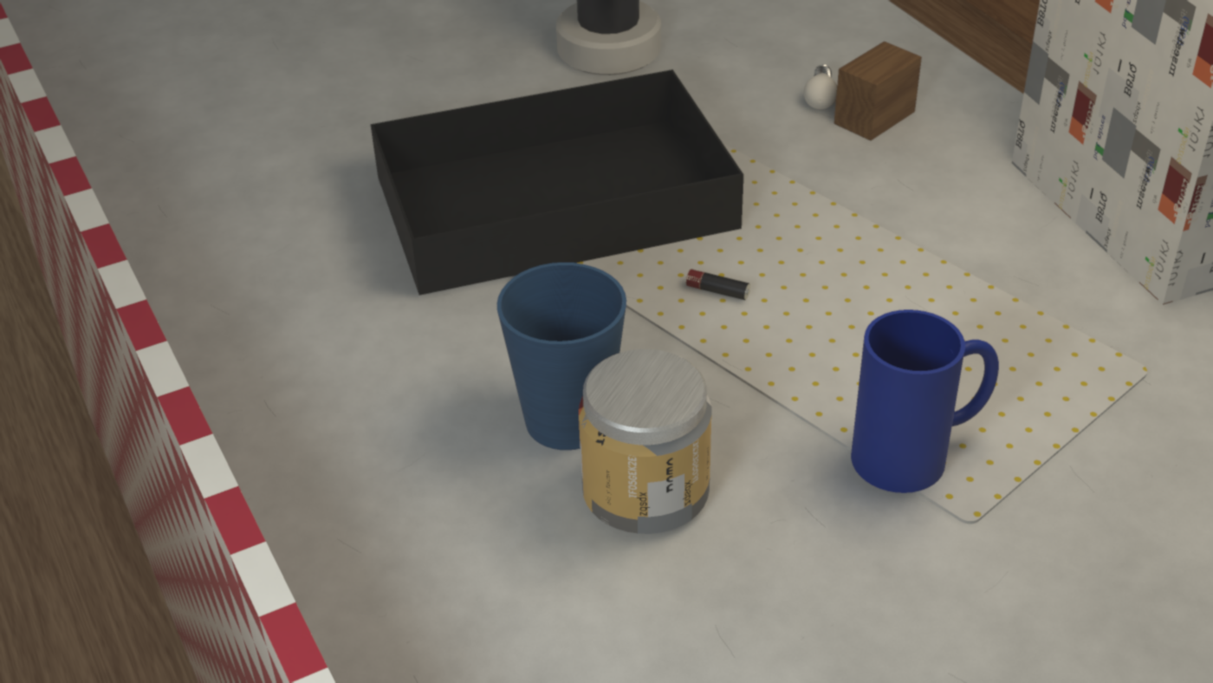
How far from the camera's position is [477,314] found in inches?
48.17

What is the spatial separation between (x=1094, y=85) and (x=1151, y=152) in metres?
0.08

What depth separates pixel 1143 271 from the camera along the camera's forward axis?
48.17 inches

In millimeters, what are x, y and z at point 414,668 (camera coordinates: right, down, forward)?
(-120, 204, 959)

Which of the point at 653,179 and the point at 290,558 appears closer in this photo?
the point at 290,558

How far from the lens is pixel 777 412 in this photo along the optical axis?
1.13 metres

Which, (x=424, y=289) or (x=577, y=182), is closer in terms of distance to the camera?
(x=424, y=289)

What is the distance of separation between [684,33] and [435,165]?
0.33 meters

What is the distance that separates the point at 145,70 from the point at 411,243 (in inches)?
18.98

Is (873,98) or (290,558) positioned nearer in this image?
(290,558)

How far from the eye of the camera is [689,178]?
1.35m

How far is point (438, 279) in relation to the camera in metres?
1.24

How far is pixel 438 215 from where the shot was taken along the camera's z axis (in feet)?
4.32

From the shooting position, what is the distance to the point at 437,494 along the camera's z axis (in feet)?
3.52

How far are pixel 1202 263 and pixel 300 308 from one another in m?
0.71

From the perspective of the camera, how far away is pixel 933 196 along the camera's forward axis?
4.370ft

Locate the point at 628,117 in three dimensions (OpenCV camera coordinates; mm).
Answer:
(20, -205, 1408)

